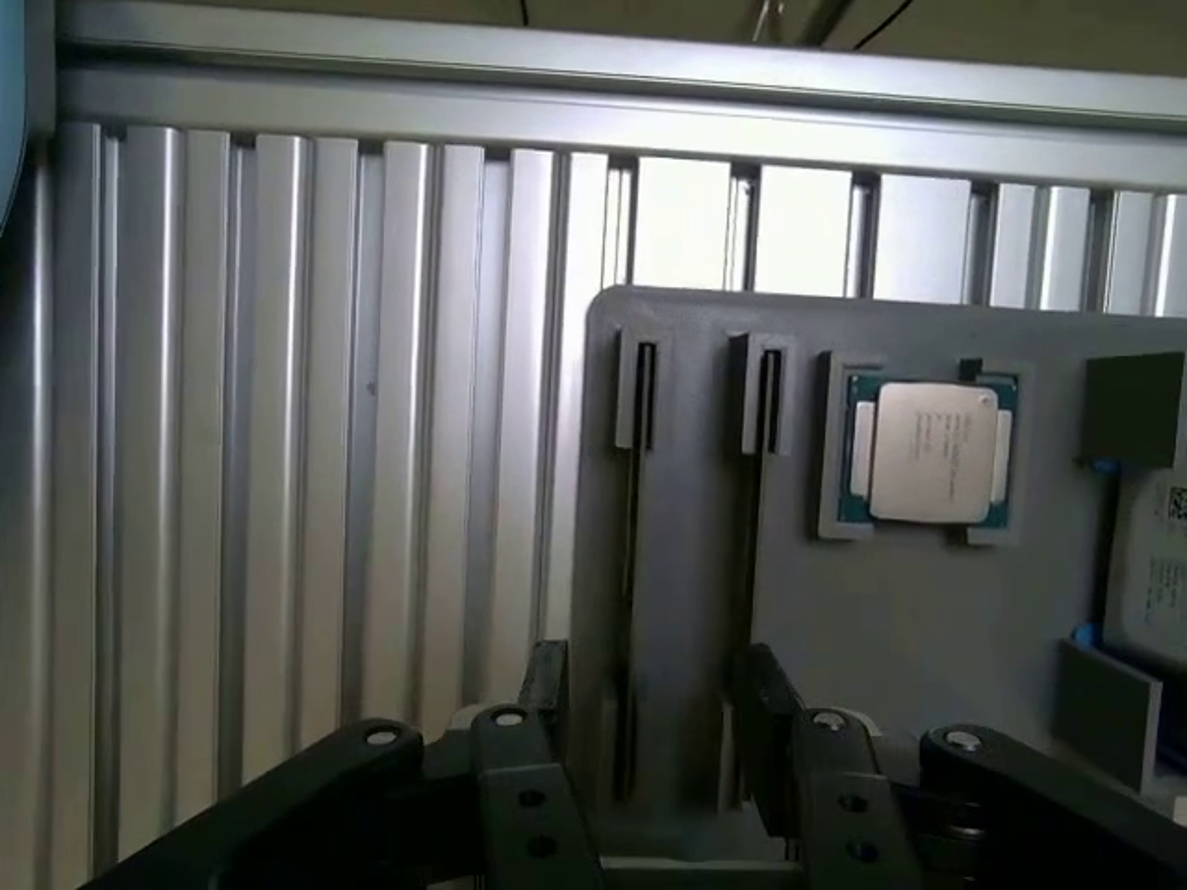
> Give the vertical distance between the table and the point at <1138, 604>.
18 millimeters
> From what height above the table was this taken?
236 millimeters
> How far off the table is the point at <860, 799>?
155 millimeters
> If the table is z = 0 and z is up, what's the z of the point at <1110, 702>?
22 millimeters
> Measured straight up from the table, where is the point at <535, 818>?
158 millimeters
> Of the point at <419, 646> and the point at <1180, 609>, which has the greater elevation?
the point at <1180, 609>
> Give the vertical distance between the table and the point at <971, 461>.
15 millimeters
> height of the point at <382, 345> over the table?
0 millimeters
